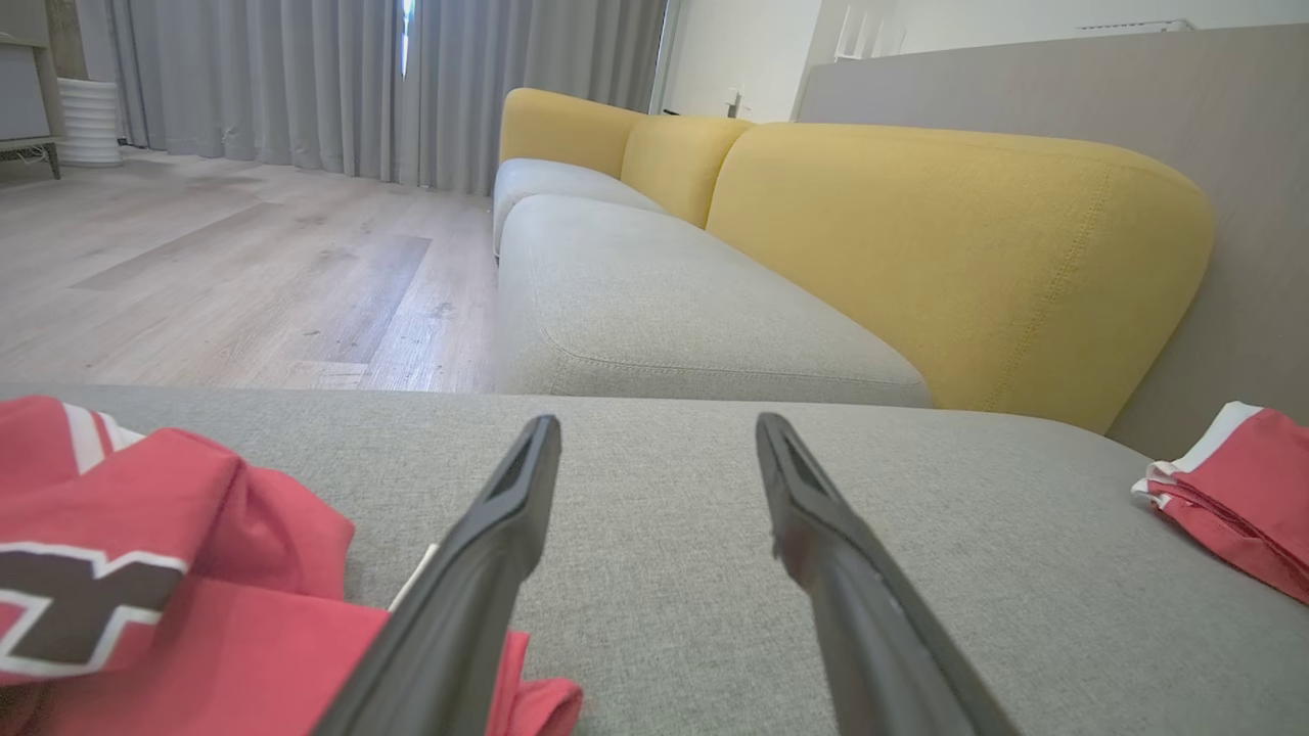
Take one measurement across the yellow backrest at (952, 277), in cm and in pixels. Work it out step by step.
Physical span ≈ 41.8 cm
Opposite edges: (934, 396), (975, 133)
Apparent span = √((975 - 934)² + (396 - 133)²) = 266 px
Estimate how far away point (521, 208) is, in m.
1.275
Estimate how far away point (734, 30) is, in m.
2.127
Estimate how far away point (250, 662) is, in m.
0.124
